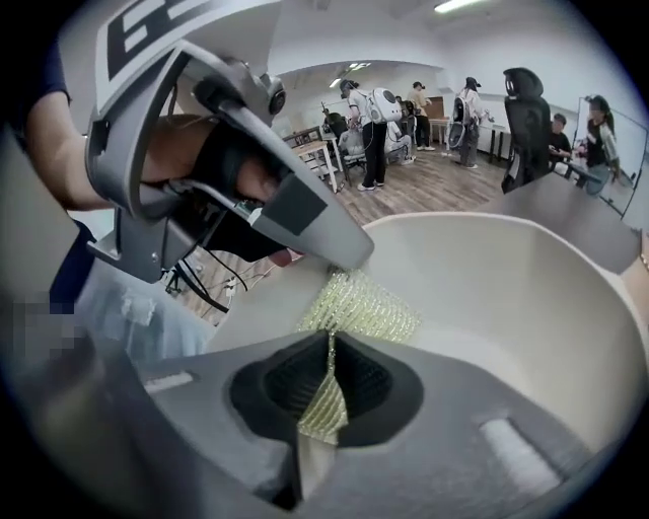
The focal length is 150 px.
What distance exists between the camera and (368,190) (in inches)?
81.18

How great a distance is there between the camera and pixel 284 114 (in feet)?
10.093

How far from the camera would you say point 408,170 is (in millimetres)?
2318

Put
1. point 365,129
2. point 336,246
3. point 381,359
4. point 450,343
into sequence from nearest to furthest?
point 381,359
point 336,246
point 450,343
point 365,129

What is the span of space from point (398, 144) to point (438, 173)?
93.3 cm

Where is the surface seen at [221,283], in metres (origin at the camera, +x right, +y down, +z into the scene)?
(-1.254, 0.336, 1.598)

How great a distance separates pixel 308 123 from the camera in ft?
10.735

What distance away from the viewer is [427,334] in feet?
0.401

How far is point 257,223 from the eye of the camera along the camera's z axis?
0.064m

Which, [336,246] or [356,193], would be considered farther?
[356,193]

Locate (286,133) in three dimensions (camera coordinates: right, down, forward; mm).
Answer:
(-1086, -3238, 3385)

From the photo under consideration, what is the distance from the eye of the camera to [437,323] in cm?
12.0

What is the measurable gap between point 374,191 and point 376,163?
1.243 ft

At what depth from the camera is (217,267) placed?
1855 mm

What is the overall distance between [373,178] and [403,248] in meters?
2.200

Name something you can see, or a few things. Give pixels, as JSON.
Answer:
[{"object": "yellow-green mesh scrubber", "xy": [361, 304]}, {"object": "pan", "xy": [507, 295]}]

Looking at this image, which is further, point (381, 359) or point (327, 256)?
point (327, 256)

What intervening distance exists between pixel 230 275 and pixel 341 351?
6.390 feet
